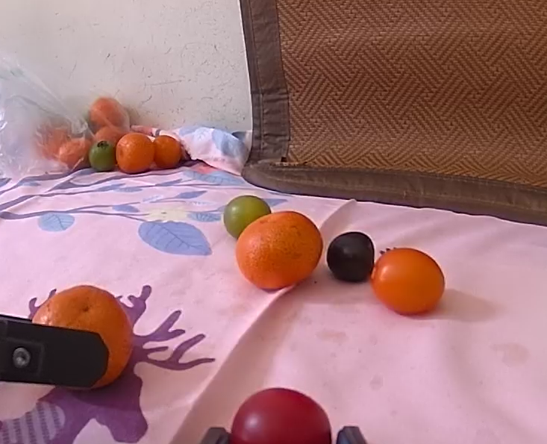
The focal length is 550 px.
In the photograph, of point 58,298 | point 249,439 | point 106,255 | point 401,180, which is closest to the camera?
point 249,439

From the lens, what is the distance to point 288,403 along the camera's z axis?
13.1 cm

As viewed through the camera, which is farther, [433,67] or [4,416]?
[433,67]

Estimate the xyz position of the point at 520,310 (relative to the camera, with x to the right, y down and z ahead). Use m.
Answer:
(0.113, 0.038, 0.234)

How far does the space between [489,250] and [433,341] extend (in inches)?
4.34

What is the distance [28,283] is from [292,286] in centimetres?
13.8

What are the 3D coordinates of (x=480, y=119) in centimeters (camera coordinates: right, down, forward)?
(16.9, -8.9, 43.4)

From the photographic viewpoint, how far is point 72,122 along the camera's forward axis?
50.2 cm

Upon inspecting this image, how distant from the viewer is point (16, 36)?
22.95 inches

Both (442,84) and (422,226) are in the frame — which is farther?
(442,84)

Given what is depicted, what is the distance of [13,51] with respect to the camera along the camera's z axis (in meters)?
0.590

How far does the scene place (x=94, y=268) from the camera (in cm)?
28.8

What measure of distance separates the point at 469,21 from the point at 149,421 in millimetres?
382

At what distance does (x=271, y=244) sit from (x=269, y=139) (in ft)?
0.884

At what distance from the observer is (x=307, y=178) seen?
427 mm

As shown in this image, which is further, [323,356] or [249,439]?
[323,356]

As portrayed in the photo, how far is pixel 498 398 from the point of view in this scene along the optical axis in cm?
17.8

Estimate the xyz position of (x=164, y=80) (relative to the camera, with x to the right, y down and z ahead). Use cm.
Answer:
(-10.9, -14.4, 54.4)

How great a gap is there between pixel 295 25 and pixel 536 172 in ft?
0.774

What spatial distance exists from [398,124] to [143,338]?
31.8 centimetres

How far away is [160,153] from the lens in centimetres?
50.0

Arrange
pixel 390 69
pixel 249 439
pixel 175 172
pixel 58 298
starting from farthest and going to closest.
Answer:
pixel 175 172 > pixel 390 69 > pixel 58 298 > pixel 249 439

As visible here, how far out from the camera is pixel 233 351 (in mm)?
204
